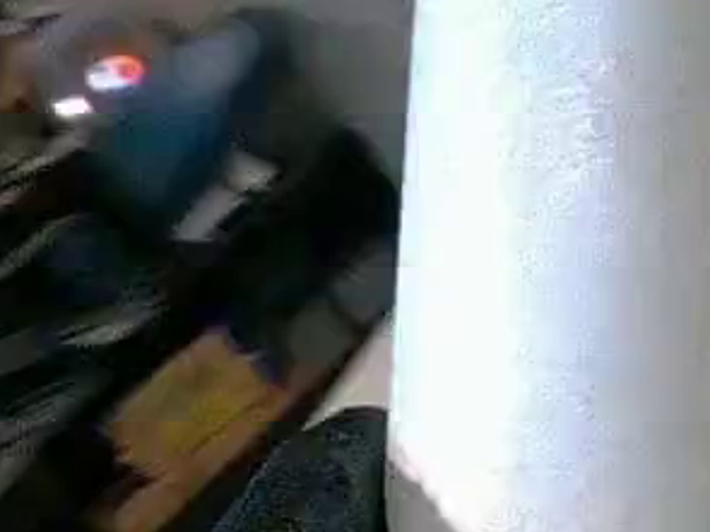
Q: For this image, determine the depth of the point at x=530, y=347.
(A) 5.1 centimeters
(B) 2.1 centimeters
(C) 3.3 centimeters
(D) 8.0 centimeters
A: (D)
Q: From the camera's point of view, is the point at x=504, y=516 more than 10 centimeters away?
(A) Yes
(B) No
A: (B)
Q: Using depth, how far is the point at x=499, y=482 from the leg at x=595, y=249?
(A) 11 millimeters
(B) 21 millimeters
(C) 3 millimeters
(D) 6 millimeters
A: (B)
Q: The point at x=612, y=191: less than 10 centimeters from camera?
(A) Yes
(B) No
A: (A)
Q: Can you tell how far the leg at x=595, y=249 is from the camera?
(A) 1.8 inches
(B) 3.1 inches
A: (B)
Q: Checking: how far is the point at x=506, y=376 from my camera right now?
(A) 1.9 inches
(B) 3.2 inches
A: (B)
